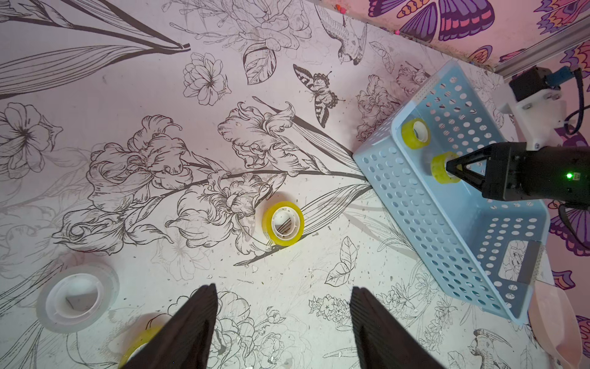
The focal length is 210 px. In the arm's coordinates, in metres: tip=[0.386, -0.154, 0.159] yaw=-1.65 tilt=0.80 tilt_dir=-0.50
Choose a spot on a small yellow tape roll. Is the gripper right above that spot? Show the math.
Small yellow tape roll: pixel (283, 223)
Where the gripper would land: (234, 262)
Offset right in the image ~ 0.057 m
Offset up in the image ~ 0.040 m
Image right, in the arm's axes = (cos(yaw), sin(yaw)) = (cos(-1.65), sin(-1.65)) = (-0.079, -0.997)
Image up, in the arm's axes = (-sin(yaw), cos(yaw)) = (0.997, -0.079)
Move = offset right * image right + offset up * image up = 0.057 * (-0.079, -0.997) + 0.040 * (0.997, -0.079) = (0.035, -0.060) m
Goal = tip + move = (0.386, -0.154) + (0.035, -0.060) = (0.421, -0.214) m
Length of the move = sqrt(0.035**2 + (-0.060)**2) = 0.069 m
Lined up (within 0.02 m)? 0.069 >= 0.02, so no
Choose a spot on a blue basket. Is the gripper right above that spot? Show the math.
Blue basket: pixel (472, 239)
Where the gripper would land: (234, 262)
Offset right in the image ~ 0.415 m
Offset up in the image ~ 0.018 m
Image right, in the arm's axes = (cos(yaw), sin(yaw)) = (cos(-1.65), sin(-1.65)) = (-0.079, -0.997)
Image up, in the arm's axes = (-sin(yaw), cos(yaw)) = (0.997, -0.079)
Move = offset right * image right + offset up * image up = 0.415 * (-0.079, -0.997) + 0.018 * (0.997, -0.079) = (-0.015, -0.415) m
Goal = tip + move = (0.386, -0.154) + (-0.015, -0.415) = (0.371, -0.569) m
Length of the move = sqrt((-0.015)**2 + (-0.415)**2) = 0.415 m
Lined up (within 0.02 m)? 0.415 >= 0.02, so no
